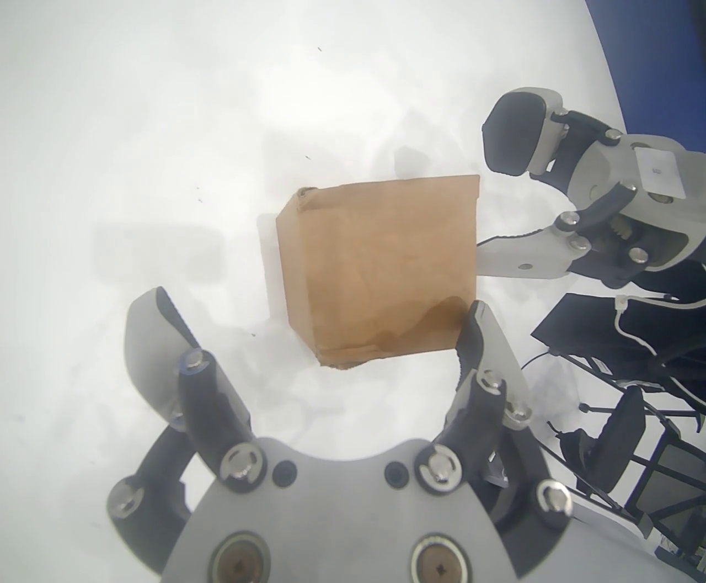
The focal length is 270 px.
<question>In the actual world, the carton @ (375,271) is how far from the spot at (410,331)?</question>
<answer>Approximately 3.2 cm</answer>
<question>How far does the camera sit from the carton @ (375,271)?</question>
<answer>Approximately 11.4 cm</answer>
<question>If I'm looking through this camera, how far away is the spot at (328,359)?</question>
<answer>Approximately 11.4 cm</answer>
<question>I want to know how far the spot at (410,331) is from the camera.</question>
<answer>Approximately 11.9 cm</answer>
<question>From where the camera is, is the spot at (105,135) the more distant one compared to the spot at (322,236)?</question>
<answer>Yes</answer>
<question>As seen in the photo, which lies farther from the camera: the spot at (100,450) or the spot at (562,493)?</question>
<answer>The spot at (100,450)</answer>
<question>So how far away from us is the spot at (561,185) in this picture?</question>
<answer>Approximately 17.2 cm</answer>
